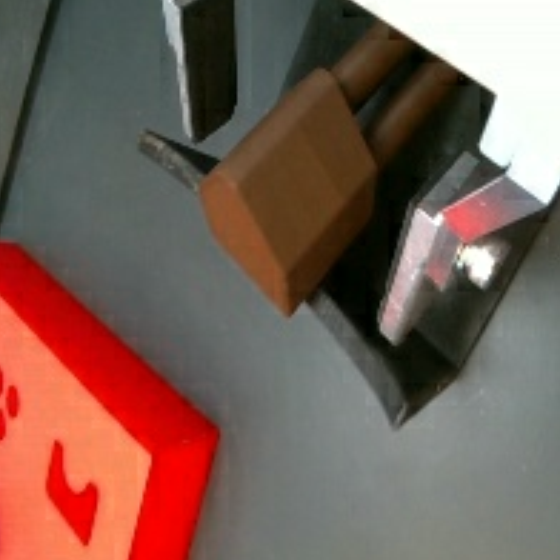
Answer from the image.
[request] does the camera sit more than 400 mm from point column 290, row 15
[reply] No
[request] in the picture how much farther away the dark fixture at column 401, row 372 is than point column 435, row 230
Use a full sentence.
[reply] Measured from the camera, the dark fixture at column 401, row 372 sits behind point column 435, row 230 by 29 mm.
[request] Say the depth of point column 264, row 232. Use a full sentence.
[reply] The camera sees point column 264, row 232 at a depth of 124 mm.
[request] From the camera, how far is point column 281, row 558? Use a full sentence.
[reply] Relative to the camera, point column 281, row 558 sits at a depth of 219 mm.
[request] distance camera point column 67, row 64
Use a full sentence.
[reply] Measured from the camera, point column 67, row 64 is 319 mm away.
[request] Give the 3D distance separating point column 264, row 232 and the dark fixture at column 401, row 372. Use a full sentence.
[reply] distance from point column 264, row 232 to the dark fixture at column 401, row 372 is roughly 50 mm
[request] Depth estimate for point column 287, row 361, please. Use a full sentence.
[reply] The distance from the camera to point column 287, row 361 is 220 mm.
